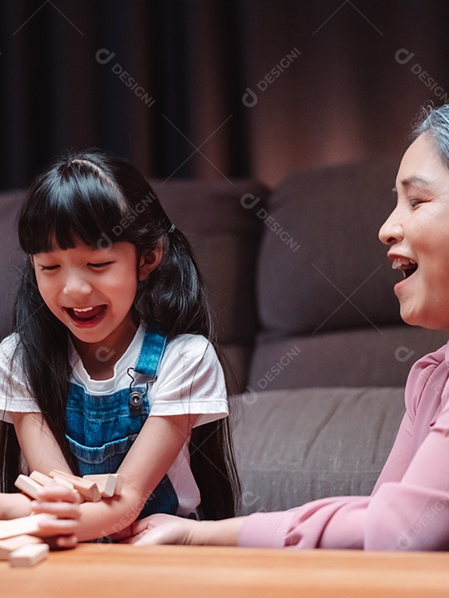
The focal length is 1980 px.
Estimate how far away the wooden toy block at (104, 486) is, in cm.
167.2
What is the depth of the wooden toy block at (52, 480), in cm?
166.7
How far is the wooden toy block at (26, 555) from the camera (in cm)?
153.4
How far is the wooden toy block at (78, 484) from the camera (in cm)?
166.4
